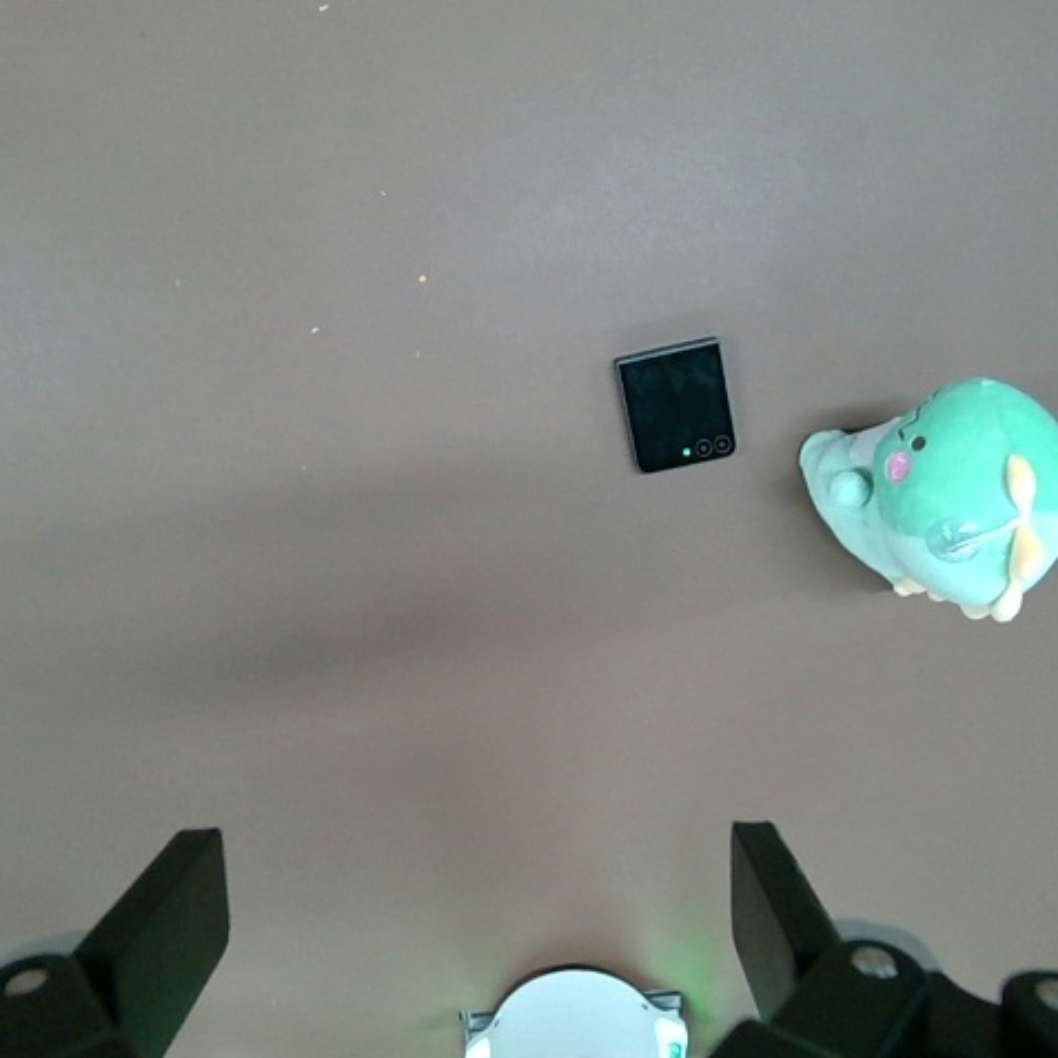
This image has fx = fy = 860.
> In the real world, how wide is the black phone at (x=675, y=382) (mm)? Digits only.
70
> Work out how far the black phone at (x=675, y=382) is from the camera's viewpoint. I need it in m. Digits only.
0.592
